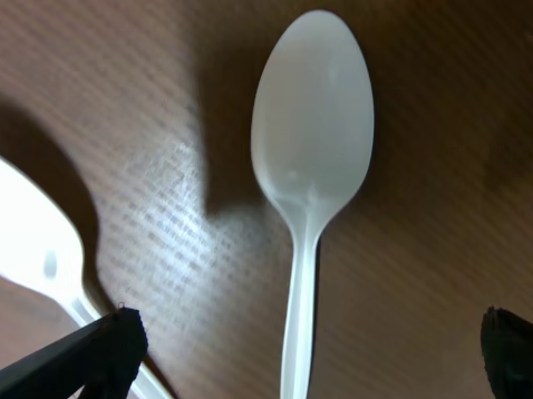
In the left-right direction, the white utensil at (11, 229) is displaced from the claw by 9.9 cm to the left.
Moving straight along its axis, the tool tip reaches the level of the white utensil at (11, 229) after 3.3 cm.
